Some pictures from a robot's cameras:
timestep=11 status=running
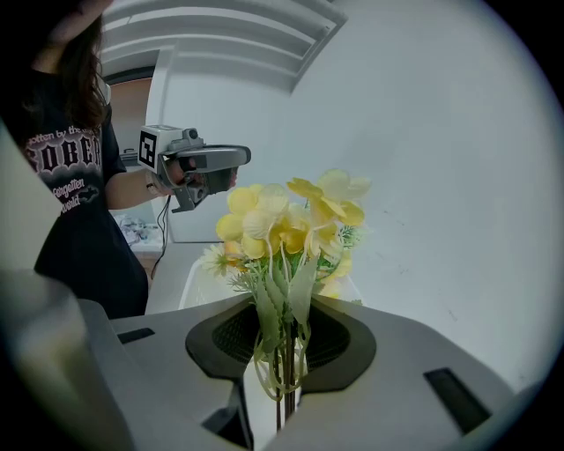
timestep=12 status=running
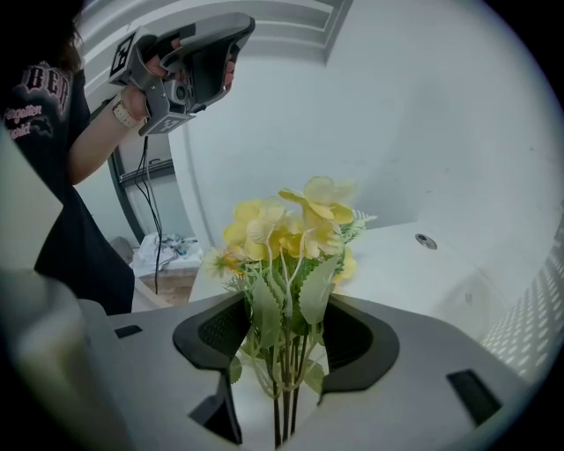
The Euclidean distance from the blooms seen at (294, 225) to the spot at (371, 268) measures 0.234 m.
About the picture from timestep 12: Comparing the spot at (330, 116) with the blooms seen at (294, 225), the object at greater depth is the spot at (330, 116).
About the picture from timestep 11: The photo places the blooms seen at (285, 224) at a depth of 0.094 m.
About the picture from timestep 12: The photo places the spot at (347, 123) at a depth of 0.546 m.
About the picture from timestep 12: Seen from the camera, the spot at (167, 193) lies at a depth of 1.064 m.
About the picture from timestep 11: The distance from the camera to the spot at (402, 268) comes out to 0.250 m.
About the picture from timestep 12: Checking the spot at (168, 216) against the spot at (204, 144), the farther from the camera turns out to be the spot at (168, 216).
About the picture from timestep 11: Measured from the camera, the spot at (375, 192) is 0.324 m away.
